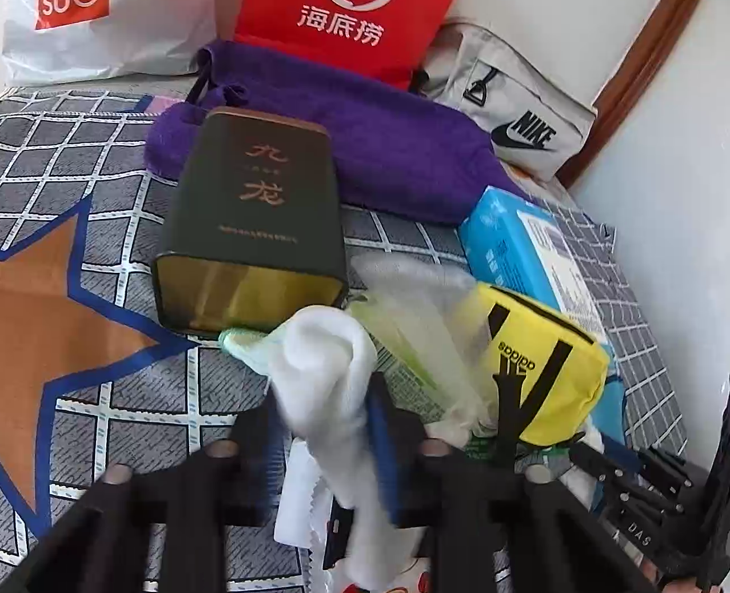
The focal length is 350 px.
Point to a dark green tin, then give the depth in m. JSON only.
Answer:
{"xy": [251, 215], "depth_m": 0.133}

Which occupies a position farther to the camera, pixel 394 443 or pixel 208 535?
pixel 394 443

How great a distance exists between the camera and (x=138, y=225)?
0.558 ft

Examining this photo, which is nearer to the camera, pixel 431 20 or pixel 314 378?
pixel 314 378

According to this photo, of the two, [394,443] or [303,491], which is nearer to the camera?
[394,443]

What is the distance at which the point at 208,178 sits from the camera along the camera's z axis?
13.6 centimetres

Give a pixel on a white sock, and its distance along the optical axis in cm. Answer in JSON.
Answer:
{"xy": [332, 365], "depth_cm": 10.6}

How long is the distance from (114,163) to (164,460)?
200 millimetres

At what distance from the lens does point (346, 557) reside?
3.84 inches

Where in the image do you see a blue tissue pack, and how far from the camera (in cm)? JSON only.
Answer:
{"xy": [515, 238], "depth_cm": 23.5}

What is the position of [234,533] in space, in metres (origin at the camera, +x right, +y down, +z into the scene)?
(-0.051, 0.098, 0.114)

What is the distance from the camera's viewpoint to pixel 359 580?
9.2 centimetres

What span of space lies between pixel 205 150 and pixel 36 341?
0.128 metres

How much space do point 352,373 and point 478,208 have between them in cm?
21.5

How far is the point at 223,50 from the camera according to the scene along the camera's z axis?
0.274 meters

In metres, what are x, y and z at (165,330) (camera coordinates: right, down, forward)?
(-0.096, 0.017, 0.151)

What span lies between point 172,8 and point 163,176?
191mm

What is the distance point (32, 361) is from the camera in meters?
0.106

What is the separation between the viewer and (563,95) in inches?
16.87

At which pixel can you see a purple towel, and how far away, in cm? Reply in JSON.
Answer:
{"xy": [366, 135], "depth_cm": 33.4}

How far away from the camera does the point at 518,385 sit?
6.79 inches
